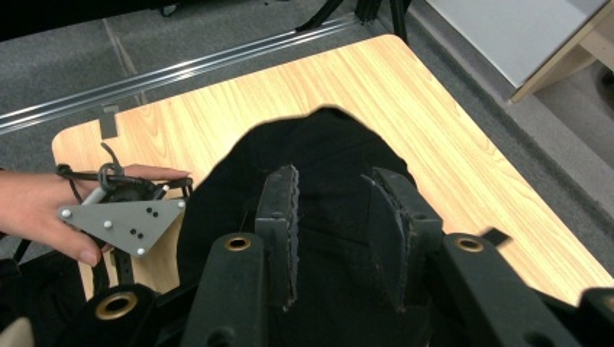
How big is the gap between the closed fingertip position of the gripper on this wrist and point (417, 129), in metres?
0.436

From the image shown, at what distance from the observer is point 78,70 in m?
1.217

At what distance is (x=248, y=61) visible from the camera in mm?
1345

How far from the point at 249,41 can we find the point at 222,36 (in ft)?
0.401

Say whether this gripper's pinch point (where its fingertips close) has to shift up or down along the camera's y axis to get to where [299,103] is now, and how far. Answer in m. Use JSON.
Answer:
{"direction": "up", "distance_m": 0.118}

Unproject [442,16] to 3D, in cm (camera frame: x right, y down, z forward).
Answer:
(64.7, -74.7, 149.0)

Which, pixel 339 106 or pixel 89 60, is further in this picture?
pixel 89 60

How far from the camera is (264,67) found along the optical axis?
4.358ft

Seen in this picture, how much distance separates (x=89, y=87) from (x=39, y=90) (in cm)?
16.4

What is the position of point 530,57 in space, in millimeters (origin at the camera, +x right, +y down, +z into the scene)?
(894, -464, 1244)

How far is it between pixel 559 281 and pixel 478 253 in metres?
0.475

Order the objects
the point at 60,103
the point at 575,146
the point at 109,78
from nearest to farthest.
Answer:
the point at 60,103
the point at 109,78
the point at 575,146

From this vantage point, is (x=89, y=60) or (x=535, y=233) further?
(x=89, y=60)

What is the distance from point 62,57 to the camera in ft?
4.056

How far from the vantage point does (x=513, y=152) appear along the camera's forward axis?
1286mm

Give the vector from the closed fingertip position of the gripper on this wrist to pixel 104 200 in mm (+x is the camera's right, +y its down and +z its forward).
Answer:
(-189, 18, 167)

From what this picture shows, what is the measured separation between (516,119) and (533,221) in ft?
3.611

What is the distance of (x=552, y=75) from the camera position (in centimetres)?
133.7

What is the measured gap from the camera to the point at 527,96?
1416 millimetres

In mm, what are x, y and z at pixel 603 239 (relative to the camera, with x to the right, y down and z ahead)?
(1077, 241, 1137)

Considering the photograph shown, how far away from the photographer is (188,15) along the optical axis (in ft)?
4.672

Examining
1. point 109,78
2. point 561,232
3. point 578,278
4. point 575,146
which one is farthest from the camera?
point 575,146

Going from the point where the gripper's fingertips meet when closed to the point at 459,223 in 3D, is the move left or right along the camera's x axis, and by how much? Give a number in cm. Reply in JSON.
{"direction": "right", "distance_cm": 20.4}

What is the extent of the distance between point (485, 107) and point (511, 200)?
1.108 m

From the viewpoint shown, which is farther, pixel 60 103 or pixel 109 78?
pixel 109 78

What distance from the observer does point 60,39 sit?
4.177 ft

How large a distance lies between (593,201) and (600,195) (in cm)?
4.6
